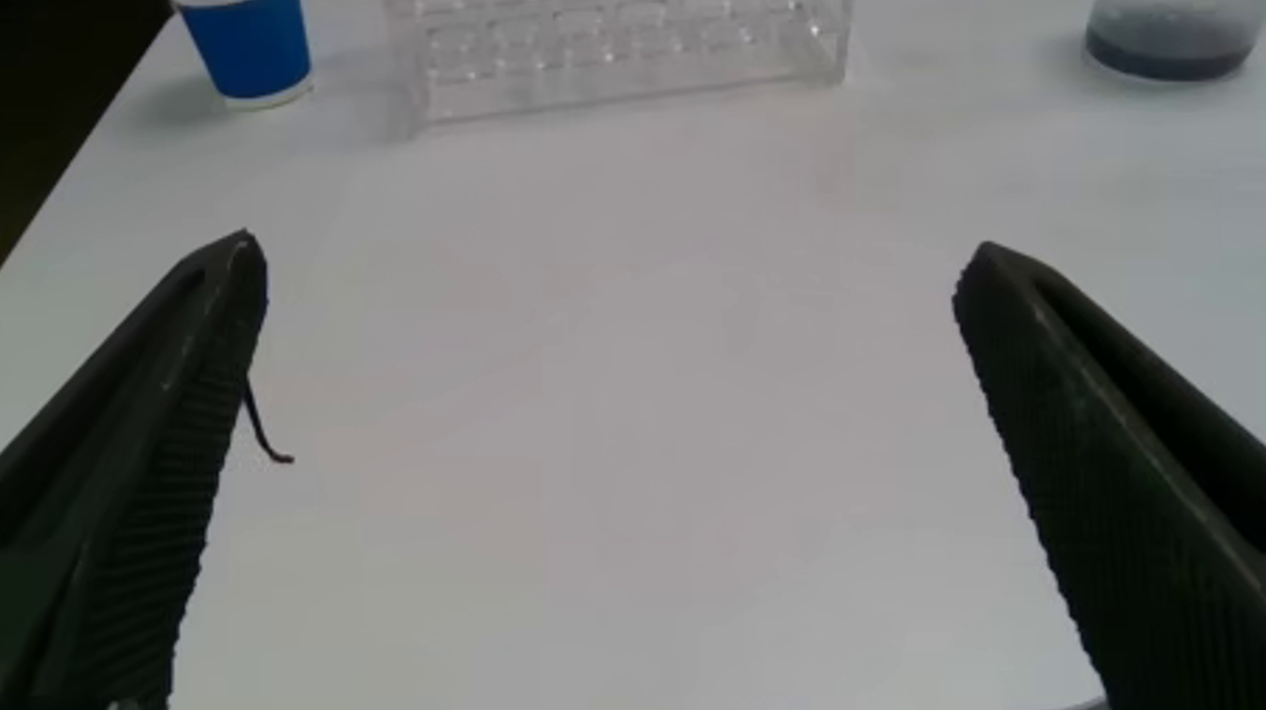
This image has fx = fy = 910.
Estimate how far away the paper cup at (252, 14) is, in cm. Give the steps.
True size ≈ 6.3 cm
Edges: (188, 28), (297, 5)
Size in pixels = √((297 − 188)² + (28 − 5)²) = 111 px
Distance = focal length × true size ÷ size in pixels = 910 × 6.3 ÷ 111 = 51.6 cm
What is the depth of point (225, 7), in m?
0.495
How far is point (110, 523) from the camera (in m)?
0.076
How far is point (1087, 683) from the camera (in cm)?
23.9
